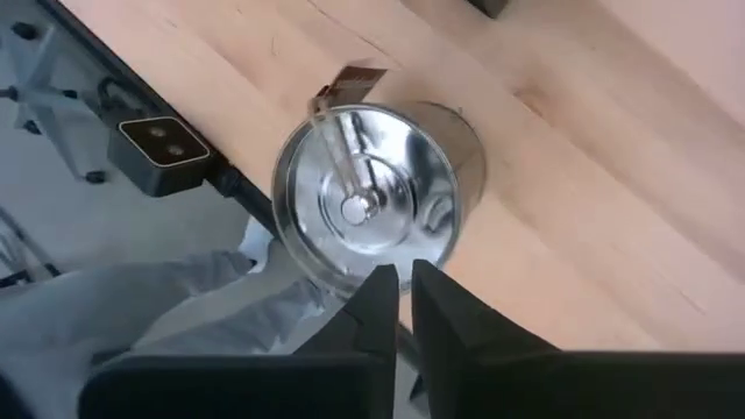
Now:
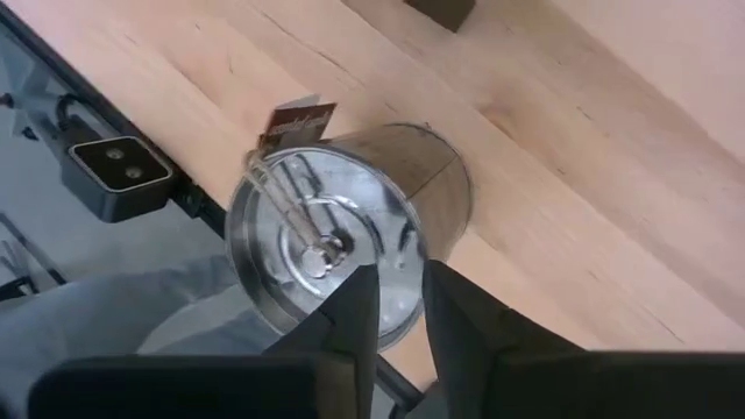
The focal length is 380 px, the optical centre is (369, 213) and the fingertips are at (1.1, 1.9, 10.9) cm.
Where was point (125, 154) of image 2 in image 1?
[166, 132]
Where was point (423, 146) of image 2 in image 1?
[453, 126]
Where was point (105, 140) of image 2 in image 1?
[148, 119]
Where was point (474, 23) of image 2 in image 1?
[514, 11]
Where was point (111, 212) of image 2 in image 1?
[156, 186]
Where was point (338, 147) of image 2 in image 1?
[389, 107]
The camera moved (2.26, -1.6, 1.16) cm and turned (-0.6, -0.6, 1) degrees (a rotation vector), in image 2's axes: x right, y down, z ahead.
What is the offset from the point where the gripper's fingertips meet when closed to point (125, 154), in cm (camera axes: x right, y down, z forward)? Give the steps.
Match in image 1: (166, 132)
Lens distortion: small
Without the rotation = (166, 132) rotated by (0.6, 0.6, -1) degrees = (169, 132)
Shift in x = 169 - 125 = 44 px
Pixels from centre = 169 - 369 = -200 px
Depth = (focal length * move right - pixels from centre * move ahead) / shift = (380 * 2.26 - (-200) * 1.16) / 44 = (858.8 - (-232)) / 44 = 1090.8 / 44 = 24.8 cm
Right of the camera ~ -16.1 cm
Down from the camera ~ -3.9 cm
Offset = (right, down, depth) - fingertips = (-16.1, -3.9, 24.8) - (1.1, 1.9, 10.9) = (-17.2, -5.8, 13.9) cm
Would the fingertips close on that exact spot? no
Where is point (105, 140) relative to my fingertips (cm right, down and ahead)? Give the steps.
Match in image 1: (148, 119)
Lens distortion: small
Without the rotation = (148, 119) rotated by (0.6, 0.6, -1) degrees = (151, 119)
Shift in x = 151 - 105 = 46 px
Pixels from centre = 151 - 369 = -218 px
Depth = (focal length * move right - pixels from centre * move ahead) / shift = (380 * 2.26 - (-218) * 1.16) / 46 = (858.8 - (-252.88)) / 46 = 1111.68 / 46 = 24.2 cm
Right of the camera ~ -17.0 cm
Down from the camera ~ -4.7 cm
Offset = (right, down, depth) - fingertips = (-17.0, -4.7, 24.2) - (1.1, 1.9, 10.9) = (-18.1, -6.6, 13.3) cm
Would the fingertips close on that exact spot? no
